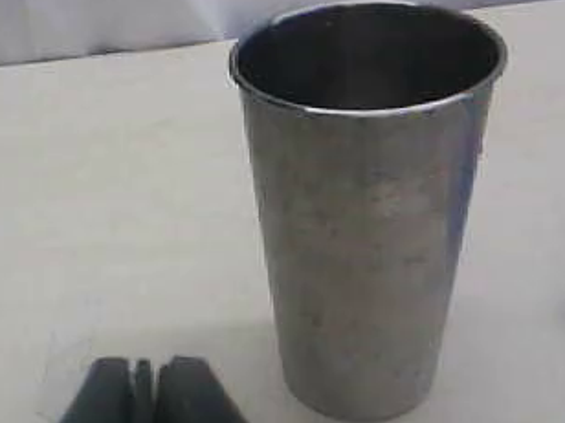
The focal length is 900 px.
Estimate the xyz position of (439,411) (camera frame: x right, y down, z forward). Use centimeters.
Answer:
(6.2, 8.0, 37.4)

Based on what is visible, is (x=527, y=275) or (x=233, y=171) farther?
(x=233, y=171)

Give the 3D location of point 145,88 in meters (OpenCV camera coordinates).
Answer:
(-0.097, -0.088, 0.638)

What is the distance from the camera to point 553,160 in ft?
1.73

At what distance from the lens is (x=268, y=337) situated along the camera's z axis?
16.25 inches

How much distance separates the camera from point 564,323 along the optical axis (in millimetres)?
416

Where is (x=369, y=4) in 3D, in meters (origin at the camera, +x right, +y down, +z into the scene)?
(0.031, -0.075, 0.338)

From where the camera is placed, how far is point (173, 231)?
0.49 metres

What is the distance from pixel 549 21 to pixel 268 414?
0.43 metres

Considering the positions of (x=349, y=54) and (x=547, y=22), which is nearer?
(x=349, y=54)

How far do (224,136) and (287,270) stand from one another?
262 millimetres

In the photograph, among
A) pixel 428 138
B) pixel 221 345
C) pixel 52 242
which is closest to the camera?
pixel 428 138

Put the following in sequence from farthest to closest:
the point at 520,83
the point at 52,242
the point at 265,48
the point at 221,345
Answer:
the point at 520,83
the point at 52,242
the point at 221,345
the point at 265,48

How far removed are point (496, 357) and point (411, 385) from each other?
0.06m

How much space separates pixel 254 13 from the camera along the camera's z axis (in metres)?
0.70

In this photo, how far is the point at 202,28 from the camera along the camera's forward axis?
2.277 feet

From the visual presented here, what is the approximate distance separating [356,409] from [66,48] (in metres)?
0.43

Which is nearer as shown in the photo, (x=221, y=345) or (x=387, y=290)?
(x=387, y=290)

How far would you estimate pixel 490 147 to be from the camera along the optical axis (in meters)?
0.54

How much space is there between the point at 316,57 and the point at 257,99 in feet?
0.24

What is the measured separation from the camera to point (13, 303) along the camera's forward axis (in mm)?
440

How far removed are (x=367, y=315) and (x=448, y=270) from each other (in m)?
0.03

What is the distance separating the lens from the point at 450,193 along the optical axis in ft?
0.99
